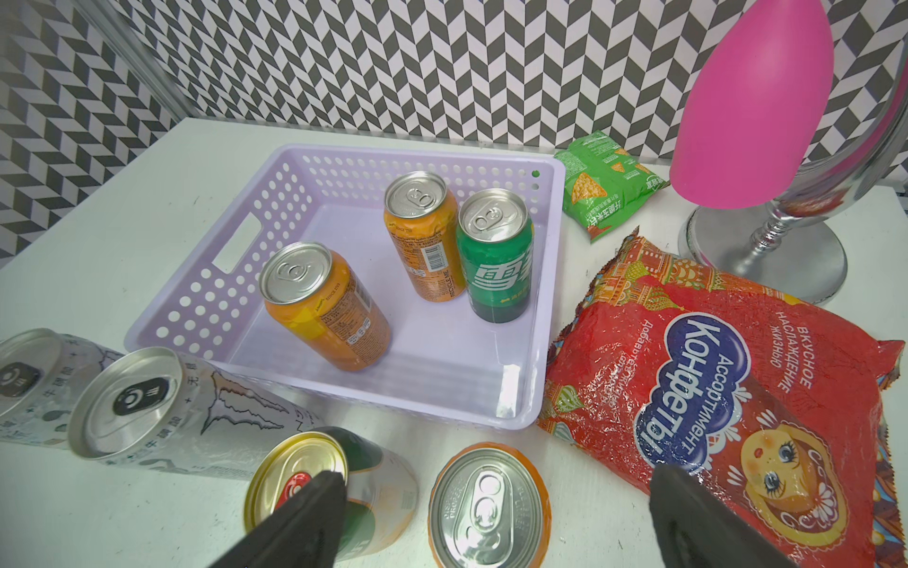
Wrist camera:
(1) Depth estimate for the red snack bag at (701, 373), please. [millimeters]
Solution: Close to 245 mm.
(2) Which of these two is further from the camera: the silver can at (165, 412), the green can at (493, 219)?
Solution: The green can is the more distant one.
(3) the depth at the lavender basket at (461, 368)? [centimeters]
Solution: 30.8 cm from the camera.
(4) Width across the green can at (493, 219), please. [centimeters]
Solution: It measures about 5.9 cm.
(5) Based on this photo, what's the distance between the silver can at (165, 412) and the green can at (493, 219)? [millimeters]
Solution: I get 219 mm.
